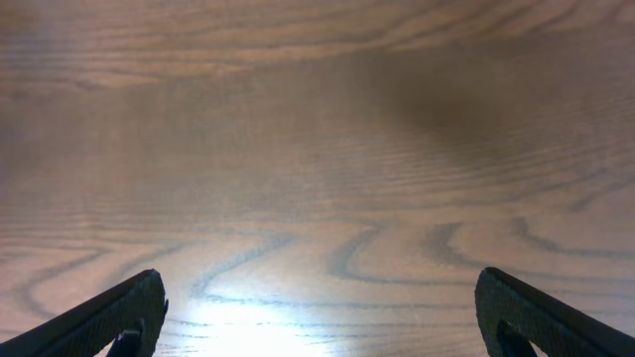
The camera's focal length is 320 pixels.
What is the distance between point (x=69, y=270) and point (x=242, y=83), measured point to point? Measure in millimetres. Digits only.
265

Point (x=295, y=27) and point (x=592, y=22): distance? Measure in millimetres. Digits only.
294

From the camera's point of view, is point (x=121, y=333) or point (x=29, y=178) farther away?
point (x=29, y=178)

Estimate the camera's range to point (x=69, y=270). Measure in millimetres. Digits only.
332

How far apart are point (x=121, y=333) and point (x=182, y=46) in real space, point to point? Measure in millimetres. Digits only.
345

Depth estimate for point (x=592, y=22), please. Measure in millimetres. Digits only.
311

